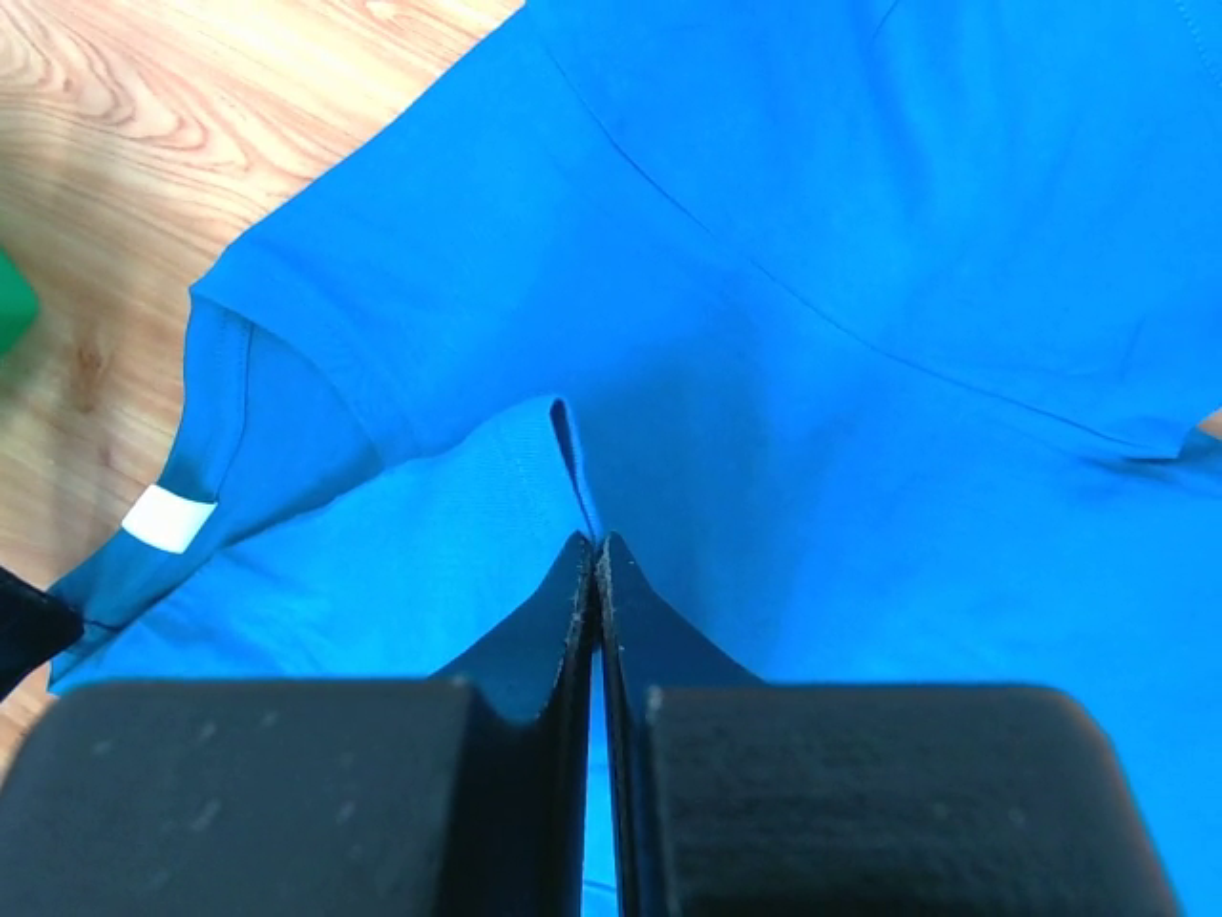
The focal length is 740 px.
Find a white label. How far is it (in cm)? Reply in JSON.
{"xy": [167, 520], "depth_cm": 26.2}
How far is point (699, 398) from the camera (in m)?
0.216
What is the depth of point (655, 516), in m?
0.221
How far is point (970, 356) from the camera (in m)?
0.196
